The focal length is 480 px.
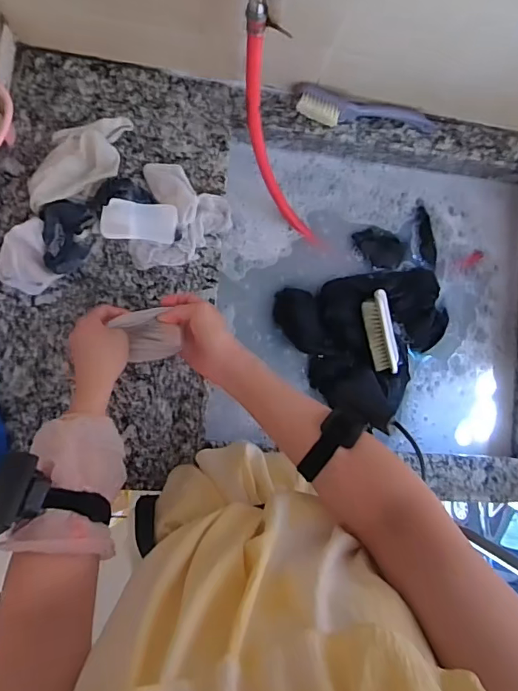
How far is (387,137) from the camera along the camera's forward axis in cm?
75.0

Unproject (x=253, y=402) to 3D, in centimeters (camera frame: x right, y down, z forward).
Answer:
(-0.6, 6.0, 51.3)

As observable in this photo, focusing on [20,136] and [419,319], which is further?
[419,319]

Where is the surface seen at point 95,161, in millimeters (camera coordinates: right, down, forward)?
(-219, -246, 648)

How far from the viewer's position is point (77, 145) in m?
0.635

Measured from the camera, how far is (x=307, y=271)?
0.843 m

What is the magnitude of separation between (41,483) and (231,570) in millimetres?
200

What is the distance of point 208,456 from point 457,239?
0.611 meters

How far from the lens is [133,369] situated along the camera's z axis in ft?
2.194

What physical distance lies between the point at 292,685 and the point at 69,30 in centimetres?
76.8

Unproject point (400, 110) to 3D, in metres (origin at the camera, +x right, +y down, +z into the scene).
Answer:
(0.217, -0.360, 0.743)

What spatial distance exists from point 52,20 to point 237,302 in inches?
18.22

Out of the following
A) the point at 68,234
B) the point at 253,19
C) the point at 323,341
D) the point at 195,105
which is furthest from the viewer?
the point at 323,341

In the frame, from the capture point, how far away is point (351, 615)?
1.047ft

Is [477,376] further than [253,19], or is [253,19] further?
[477,376]

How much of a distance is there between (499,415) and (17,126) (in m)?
0.921

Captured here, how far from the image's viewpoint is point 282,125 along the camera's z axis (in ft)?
2.386

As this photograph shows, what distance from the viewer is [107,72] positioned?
0.689 metres

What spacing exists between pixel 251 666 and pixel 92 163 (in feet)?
1.980

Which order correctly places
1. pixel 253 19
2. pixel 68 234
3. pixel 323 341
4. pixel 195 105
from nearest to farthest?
pixel 253 19, pixel 68 234, pixel 195 105, pixel 323 341

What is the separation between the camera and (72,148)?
0.633 m

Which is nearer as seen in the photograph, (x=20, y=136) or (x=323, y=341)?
(x=20, y=136)

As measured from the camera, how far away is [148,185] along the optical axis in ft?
2.227
